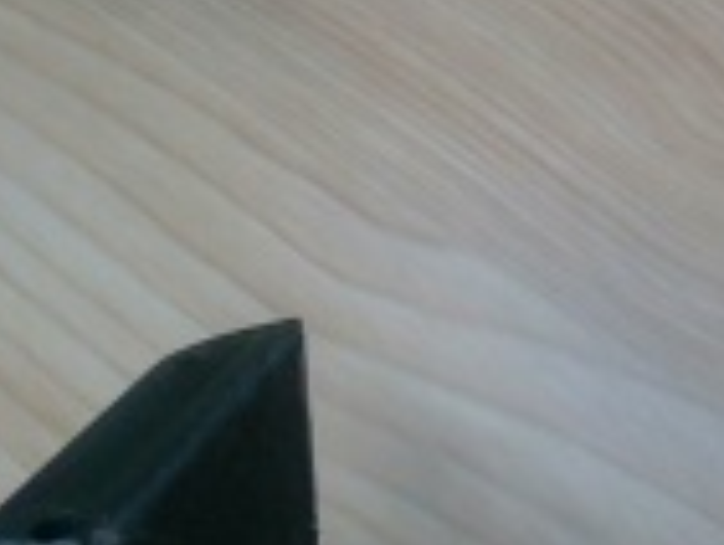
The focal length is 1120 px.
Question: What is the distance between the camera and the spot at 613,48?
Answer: It's about 17.3 cm away.

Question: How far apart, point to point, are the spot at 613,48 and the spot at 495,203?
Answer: 3.5 cm

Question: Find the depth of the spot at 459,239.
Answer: It's roughly 15.6 cm from the lens.

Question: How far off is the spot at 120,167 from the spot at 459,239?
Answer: Estimated: 5.5 cm.

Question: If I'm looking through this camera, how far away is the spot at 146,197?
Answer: Around 17.5 cm.

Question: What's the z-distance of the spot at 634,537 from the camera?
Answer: It's 12.3 cm away.

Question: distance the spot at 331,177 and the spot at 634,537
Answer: Best guess: 7.2 cm.

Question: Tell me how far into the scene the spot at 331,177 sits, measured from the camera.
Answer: 16.9 cm or so.

